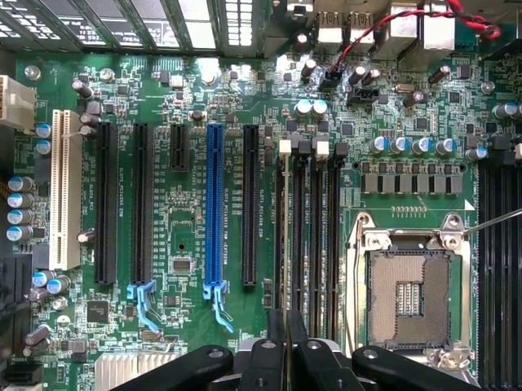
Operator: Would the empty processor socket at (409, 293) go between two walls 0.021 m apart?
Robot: Nope.
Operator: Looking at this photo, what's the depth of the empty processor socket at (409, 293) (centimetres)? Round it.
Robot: That's 19 cm.
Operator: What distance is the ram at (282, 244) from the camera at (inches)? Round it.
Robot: About 7 in from the camera.
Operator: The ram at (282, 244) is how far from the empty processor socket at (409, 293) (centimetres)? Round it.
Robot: I'd say 8 cm.
